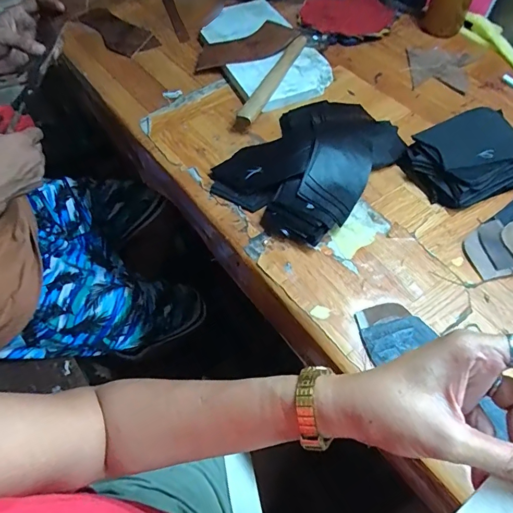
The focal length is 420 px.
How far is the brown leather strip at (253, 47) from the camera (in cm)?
68.9
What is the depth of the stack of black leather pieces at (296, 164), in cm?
53.9
